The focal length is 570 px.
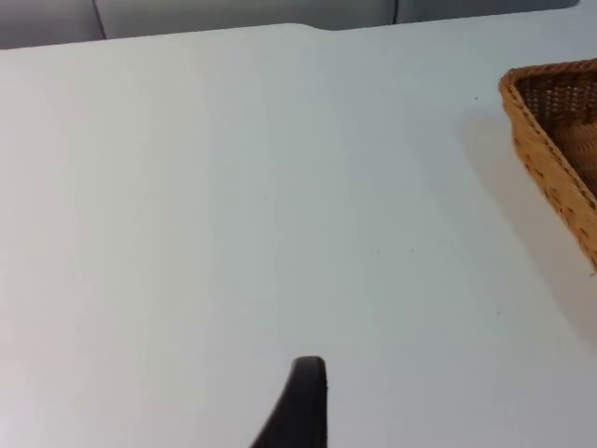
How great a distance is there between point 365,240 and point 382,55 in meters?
0.309

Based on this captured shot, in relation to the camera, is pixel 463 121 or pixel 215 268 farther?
pixel 463 121

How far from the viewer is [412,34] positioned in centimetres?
75.8

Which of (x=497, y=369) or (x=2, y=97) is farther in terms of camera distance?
(x=2, y=97)

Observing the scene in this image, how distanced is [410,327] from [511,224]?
15.5 cm

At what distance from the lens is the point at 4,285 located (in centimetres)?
48.6

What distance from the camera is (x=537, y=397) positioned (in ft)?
1.388

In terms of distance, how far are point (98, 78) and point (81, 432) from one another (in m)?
0.437

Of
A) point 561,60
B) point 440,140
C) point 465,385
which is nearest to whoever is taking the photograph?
point 465,385

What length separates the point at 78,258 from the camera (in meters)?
0.505

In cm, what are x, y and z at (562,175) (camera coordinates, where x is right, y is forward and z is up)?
(22.2, 49.3, 5.1)

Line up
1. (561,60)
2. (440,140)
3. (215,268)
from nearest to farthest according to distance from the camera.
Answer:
1. (215,268)
2. (440,140)
3. (561,60)

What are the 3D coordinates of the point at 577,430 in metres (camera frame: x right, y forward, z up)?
(0.194, 0.406, -0.138)

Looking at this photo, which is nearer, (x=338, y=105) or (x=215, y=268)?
(x=215, y=268)

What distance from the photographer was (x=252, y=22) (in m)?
0.811

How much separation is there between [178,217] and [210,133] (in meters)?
0.126

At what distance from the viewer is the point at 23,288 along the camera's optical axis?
483 millimetres

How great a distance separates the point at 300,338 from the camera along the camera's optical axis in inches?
17.84

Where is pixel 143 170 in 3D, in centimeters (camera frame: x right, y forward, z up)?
(-16.0, 58.0, 6.5)

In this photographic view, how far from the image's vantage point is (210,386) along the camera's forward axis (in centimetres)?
42.6

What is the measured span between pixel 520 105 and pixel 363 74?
21.4 centimetres

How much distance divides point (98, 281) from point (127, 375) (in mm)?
97

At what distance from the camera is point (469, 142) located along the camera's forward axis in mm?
614
